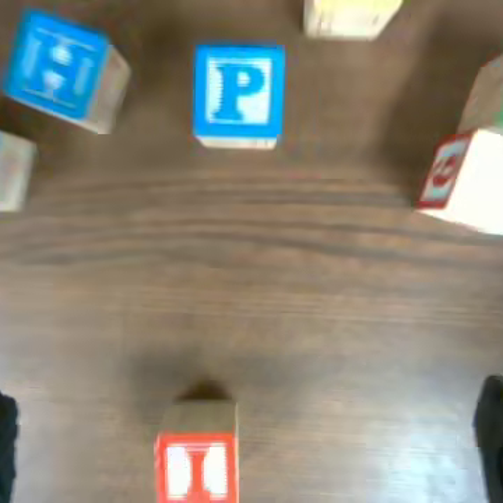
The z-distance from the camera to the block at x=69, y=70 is 15.7 cm.
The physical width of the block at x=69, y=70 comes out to 4.1 cm.
